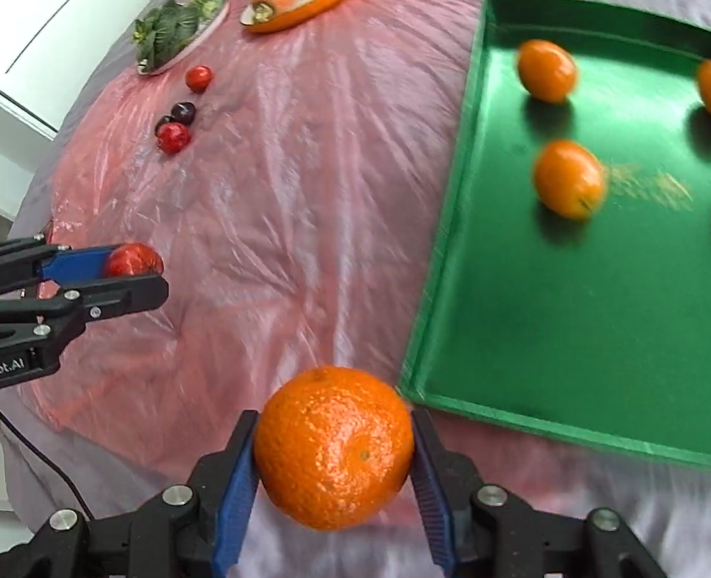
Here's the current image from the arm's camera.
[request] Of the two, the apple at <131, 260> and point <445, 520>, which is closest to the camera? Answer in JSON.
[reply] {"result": "point <445, 520>"}
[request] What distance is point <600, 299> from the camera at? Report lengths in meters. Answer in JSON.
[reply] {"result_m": 0.167}
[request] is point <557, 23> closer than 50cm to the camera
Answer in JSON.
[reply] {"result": true}
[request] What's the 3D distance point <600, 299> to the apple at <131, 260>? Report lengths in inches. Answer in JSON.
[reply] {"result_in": 9.0}
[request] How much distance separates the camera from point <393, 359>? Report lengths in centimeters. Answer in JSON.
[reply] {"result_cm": 19.6}
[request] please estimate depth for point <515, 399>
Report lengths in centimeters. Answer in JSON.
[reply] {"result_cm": 16.7}
